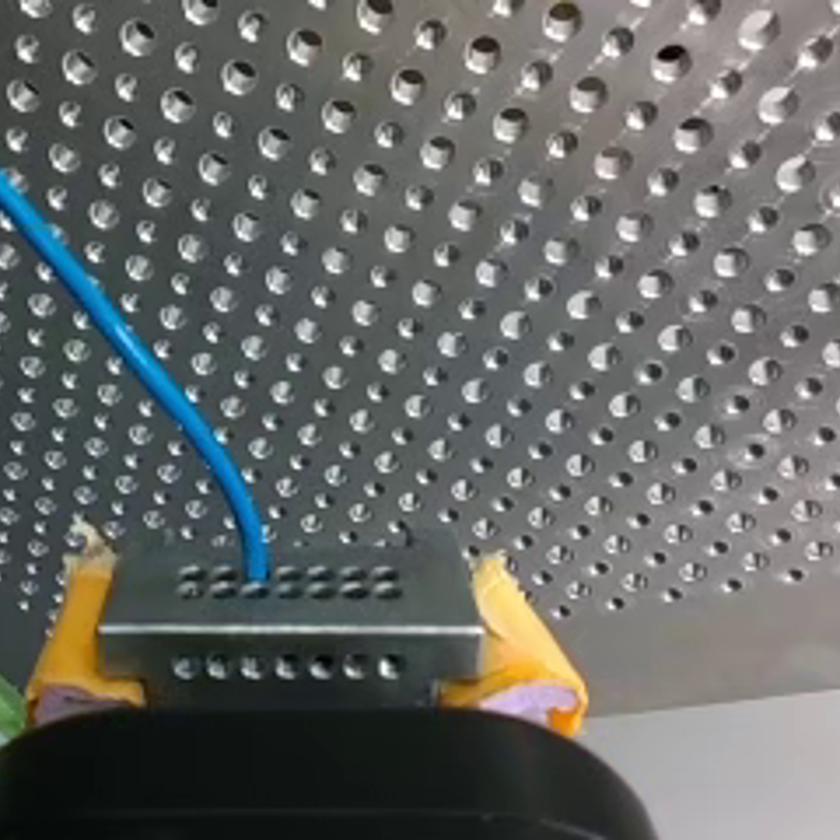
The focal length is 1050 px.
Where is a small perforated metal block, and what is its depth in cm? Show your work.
Pixel: (344, 635)
Edge pixels: (99, 633), (477, 618)
Span in pixels = sqrt((477 - 99)^2 + (633 - 618)^2) = 378 px
Actual span ≈ 3.9 cm
Distance from the camera = focal length * actual span / span in pixels = 1050 * 3.9 / 378 = 10.8 cm
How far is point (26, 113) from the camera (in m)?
0.30
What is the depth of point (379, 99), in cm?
27.6
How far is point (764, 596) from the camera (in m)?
0.37
